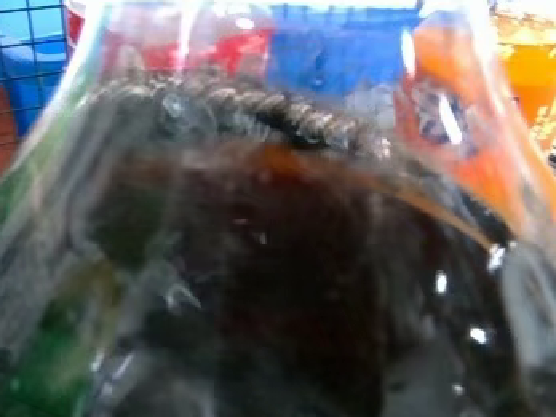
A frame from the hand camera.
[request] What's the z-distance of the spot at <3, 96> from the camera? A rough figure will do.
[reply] About 29cm.
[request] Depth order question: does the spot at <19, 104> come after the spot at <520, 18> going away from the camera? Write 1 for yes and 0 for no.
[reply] 1
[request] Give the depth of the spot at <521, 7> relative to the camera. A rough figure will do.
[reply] Close to 24cm.
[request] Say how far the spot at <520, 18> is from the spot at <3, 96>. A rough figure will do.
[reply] Around 23cm, point to point.
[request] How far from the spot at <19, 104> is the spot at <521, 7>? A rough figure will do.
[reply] Roughly 22cm.
